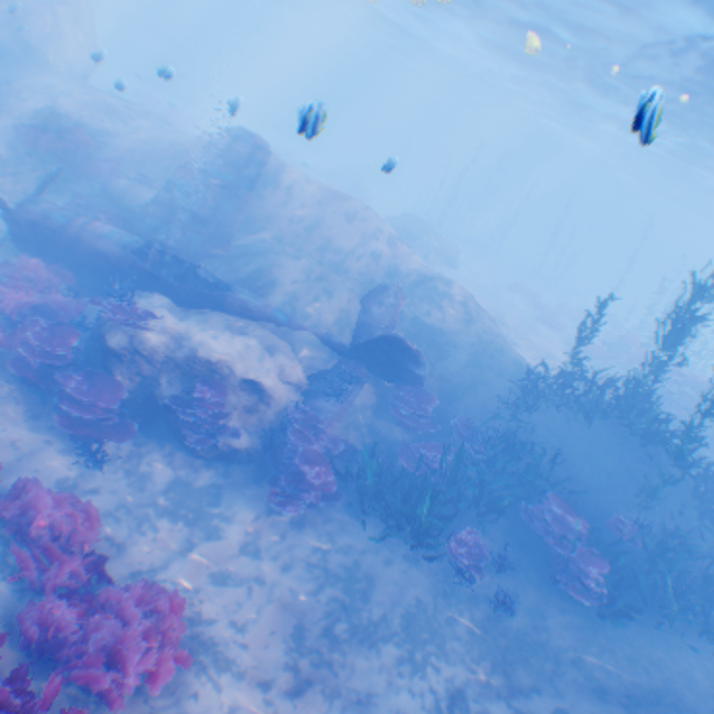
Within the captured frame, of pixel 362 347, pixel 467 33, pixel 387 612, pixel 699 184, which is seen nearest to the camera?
pixel 387 612

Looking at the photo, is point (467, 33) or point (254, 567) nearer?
point (254, 567)

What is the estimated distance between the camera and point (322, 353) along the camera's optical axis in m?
15.3

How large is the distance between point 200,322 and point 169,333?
0.76 meters

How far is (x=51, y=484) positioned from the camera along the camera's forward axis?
1147cm

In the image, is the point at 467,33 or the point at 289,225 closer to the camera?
the point at 289,225

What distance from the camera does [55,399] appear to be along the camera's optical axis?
12.7 metres

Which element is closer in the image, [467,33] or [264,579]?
[264,579]

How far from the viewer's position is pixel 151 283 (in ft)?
51.8

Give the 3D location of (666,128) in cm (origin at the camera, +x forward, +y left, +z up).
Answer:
(3376, -1789, 1313)

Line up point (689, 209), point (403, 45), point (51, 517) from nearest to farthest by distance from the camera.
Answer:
1. point (51, 517)
2. point (403, 45)
3. point (689, 209)

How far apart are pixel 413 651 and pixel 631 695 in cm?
377

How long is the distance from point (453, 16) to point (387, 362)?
2785 centimetres

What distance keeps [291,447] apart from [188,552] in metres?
2.93

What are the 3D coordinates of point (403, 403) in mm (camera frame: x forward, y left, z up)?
(15248, -1222, -1157)

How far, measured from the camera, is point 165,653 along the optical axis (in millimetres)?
8324

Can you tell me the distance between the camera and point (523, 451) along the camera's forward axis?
14649 mm

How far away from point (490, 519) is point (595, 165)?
74.2 metres

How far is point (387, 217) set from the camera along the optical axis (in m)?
35.9

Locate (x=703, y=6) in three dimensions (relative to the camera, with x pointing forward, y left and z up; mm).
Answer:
(16325, -9723, 9804)

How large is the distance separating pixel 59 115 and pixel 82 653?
21470mm

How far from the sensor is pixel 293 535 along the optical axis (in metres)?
12.3

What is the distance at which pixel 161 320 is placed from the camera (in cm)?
1336
